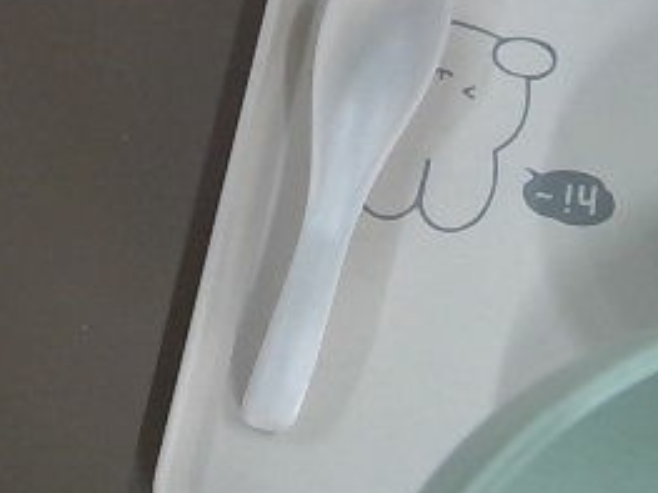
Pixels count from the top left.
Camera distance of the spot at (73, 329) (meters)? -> Approximately 0.347 m.
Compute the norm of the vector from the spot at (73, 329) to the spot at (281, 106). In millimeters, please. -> Around 91 mm.
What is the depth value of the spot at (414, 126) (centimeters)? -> Roughly 35.1 cm from the viewpoint.
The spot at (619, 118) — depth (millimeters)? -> Somewhere near 358 mm.
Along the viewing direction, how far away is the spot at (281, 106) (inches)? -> Around 13.6 in.
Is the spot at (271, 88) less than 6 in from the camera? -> no
